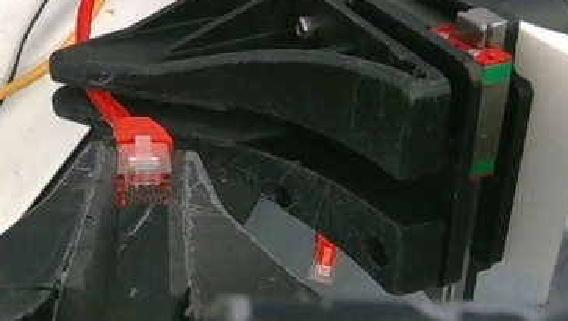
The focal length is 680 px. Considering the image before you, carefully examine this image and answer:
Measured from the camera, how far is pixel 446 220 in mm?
163

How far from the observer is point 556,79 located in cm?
14.3

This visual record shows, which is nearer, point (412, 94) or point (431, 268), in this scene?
point (412, 94)

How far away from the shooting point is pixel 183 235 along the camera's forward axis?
0.094 m

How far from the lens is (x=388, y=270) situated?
167 mm

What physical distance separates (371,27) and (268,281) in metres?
0.097

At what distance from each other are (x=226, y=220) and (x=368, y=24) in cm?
8.2

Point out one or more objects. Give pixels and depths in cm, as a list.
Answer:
- red plug (144, 162): 13.3 cm

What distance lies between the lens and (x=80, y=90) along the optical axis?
200mm

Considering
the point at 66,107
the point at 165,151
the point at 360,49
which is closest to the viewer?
the point at 165,151

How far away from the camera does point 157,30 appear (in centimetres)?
20.7

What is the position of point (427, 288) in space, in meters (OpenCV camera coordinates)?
(0.033, 0.030, 0.173)

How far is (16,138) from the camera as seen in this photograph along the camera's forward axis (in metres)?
0.371

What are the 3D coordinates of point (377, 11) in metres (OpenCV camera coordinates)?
(0.022, -0.036, 0.167)

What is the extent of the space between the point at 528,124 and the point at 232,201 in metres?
0.340

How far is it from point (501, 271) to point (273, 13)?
0.297 ft

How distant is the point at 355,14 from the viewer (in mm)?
171
